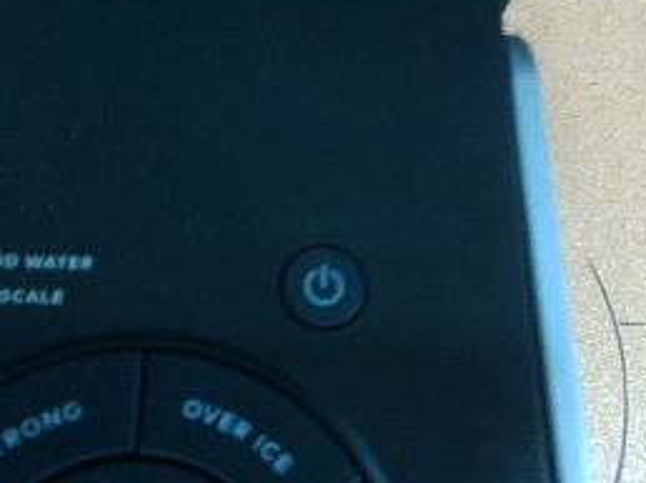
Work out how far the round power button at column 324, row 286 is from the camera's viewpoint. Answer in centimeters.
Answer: 10.8
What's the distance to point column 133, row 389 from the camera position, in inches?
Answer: 3.9
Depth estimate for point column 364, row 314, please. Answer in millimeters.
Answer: 107
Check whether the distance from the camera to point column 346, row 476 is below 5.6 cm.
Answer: Nope.
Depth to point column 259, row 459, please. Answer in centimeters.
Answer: 9.8
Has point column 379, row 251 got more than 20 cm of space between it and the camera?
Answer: Nope.
